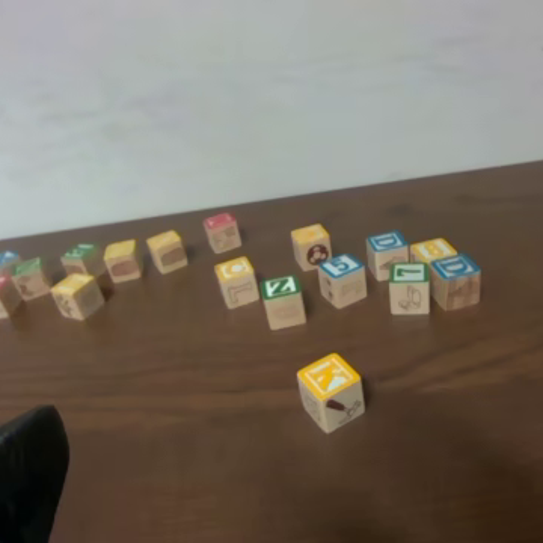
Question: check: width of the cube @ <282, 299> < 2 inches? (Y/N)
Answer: Y

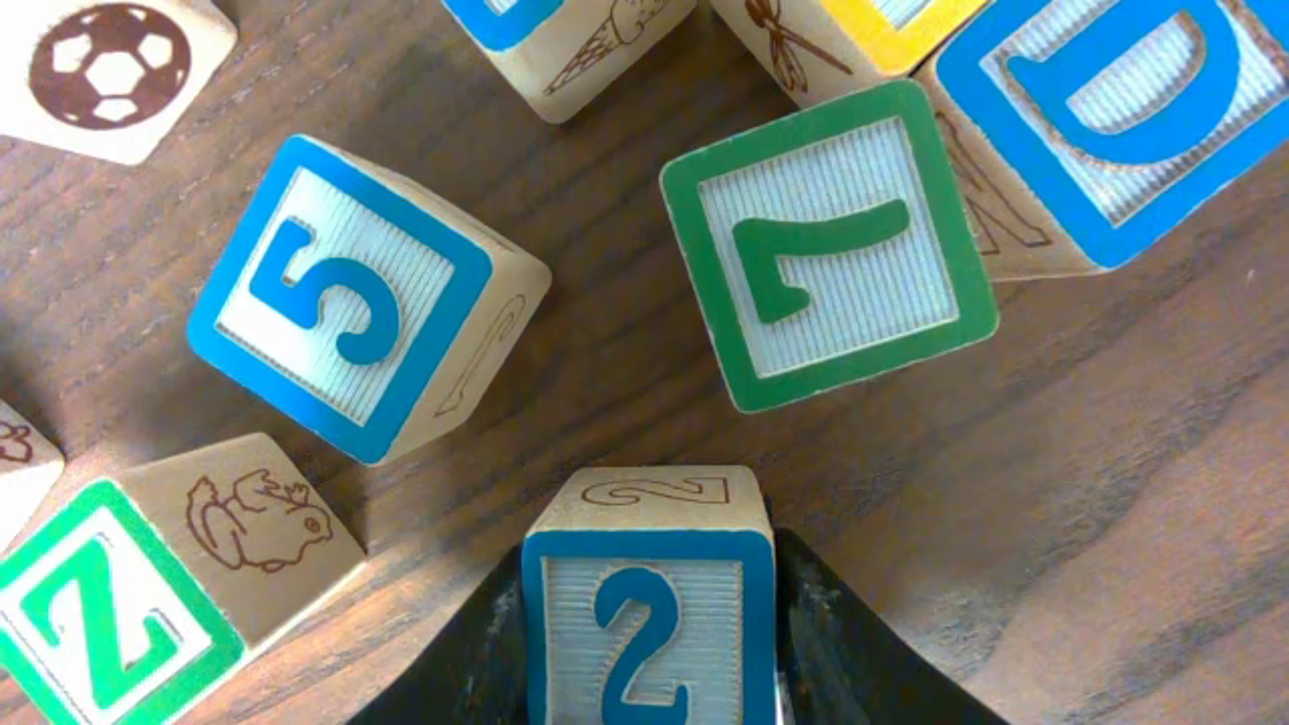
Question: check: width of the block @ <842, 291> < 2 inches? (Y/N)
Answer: Y

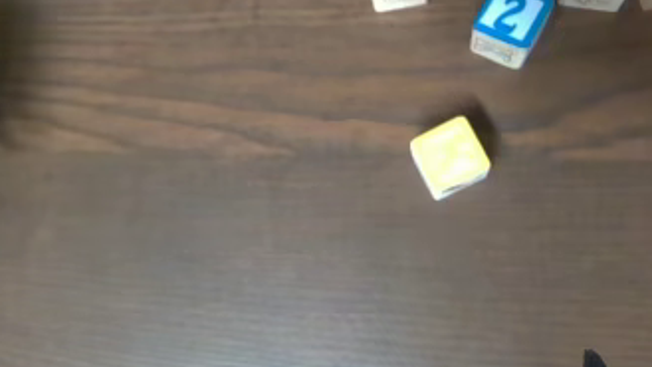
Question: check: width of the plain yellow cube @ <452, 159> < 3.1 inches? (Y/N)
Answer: Y

